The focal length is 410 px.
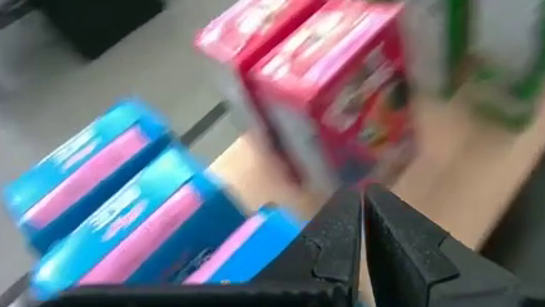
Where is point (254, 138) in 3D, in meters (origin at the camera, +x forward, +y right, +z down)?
(0.278, -0.011, -0.010)

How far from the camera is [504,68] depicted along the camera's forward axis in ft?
0.74

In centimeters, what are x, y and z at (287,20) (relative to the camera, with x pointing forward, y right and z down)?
(21.1, 0.8, -7.0)

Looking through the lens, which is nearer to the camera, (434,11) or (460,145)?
(434,11)

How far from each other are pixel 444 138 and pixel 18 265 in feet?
5.84

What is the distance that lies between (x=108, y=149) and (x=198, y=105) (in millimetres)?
1696

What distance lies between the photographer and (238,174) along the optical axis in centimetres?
31.8

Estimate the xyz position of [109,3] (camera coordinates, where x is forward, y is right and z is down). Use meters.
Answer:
(2.237, -0.862, -0.806)

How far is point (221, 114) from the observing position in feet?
5.82

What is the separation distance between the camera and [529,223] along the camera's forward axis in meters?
0.36

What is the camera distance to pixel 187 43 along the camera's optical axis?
2170mm

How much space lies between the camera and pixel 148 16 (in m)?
2.41

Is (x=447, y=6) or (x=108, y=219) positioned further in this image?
(x=447, y=6)

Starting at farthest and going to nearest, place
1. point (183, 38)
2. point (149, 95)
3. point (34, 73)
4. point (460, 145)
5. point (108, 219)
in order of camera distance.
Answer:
1. point (34, 73)
2. point (183, 38)
3. point (149, 95)
4. point (460, 145)
5. point (108, 219)

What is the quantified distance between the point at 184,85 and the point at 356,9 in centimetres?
183.5

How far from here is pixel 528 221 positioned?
362 millimetres

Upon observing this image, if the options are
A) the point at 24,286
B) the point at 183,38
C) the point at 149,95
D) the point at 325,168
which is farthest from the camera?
the point at 183,38

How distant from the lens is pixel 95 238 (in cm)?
16.0

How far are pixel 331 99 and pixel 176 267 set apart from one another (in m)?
0.10

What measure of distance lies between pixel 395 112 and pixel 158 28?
2.33 meters

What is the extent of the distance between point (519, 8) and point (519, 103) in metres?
0.07

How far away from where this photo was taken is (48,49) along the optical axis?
258.8 cm

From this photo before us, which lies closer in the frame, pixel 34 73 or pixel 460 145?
pixel 460 145
